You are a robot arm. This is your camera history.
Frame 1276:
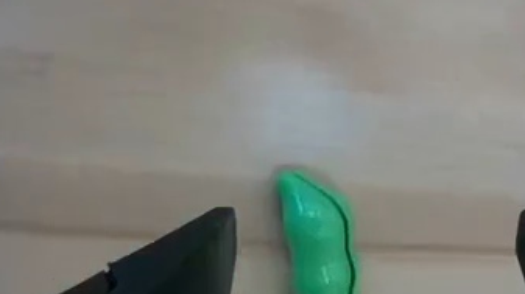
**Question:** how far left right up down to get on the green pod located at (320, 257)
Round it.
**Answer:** Shift 2 centimeters to the left and 7 centimeters down.

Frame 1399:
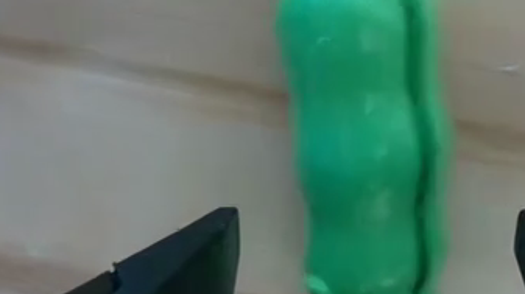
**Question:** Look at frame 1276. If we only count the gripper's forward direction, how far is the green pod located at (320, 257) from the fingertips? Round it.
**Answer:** 10 centimeters in the pointing direction.

